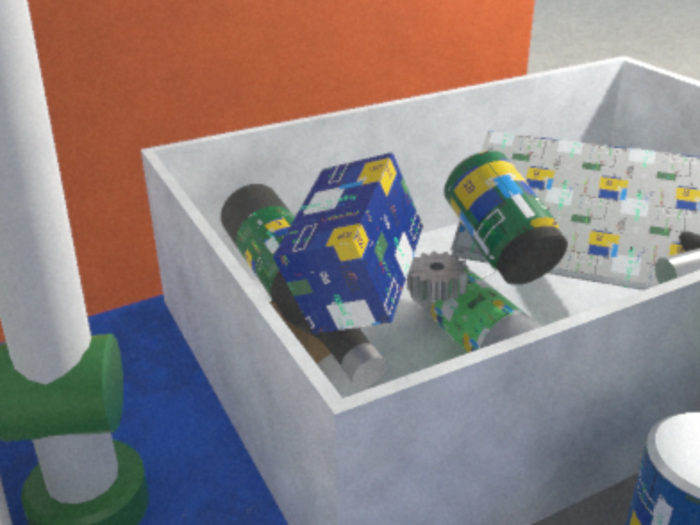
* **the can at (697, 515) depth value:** 44.1cm
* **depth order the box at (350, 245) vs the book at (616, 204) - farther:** the book
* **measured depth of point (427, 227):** 90.6cm
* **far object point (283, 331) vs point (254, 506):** point (254, 506)
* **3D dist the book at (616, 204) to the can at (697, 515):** 32.5cm
